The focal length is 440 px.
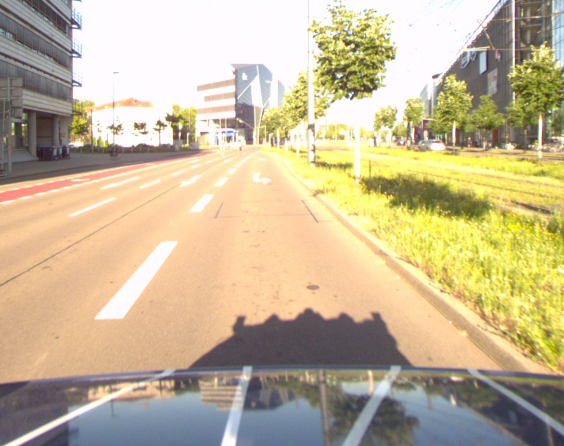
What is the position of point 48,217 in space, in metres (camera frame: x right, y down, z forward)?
(-5.57, -0.13, 10.11)

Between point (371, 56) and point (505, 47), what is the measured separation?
67.3 meters

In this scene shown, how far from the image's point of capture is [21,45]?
2924 cm

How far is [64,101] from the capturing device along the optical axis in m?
39.9

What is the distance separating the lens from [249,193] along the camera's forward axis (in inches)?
542

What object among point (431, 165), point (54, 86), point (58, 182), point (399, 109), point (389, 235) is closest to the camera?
point (389, 235)

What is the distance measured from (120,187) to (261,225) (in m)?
10.3

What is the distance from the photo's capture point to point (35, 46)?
3194 centimetres

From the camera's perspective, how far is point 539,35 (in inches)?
2445

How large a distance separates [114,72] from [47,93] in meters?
7.03

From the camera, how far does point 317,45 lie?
12539mm

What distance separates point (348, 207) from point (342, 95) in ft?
14.7

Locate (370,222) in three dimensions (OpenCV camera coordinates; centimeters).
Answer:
(159, -6, 833)

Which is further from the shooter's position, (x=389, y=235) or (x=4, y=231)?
(x=4, y=231)

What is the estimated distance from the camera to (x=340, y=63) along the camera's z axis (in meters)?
11.7

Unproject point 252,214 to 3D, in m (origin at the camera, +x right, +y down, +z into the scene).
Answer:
(-0.71, -0.23, 9.88)

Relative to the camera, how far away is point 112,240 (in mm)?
7600

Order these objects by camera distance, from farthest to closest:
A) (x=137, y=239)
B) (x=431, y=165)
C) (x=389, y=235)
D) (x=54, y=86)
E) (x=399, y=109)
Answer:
(x=399, y=109)
(x=54, y=86)
(x=431, y=165)
(x=137, y=239)
(x=389, y=235)

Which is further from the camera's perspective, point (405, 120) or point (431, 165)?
point (405, 120)

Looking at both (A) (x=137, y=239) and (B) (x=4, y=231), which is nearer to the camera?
(A) (x=137, y=239)

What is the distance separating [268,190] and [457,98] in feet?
85.0

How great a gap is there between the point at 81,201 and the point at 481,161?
24.0 metres

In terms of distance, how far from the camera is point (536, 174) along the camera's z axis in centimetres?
2044
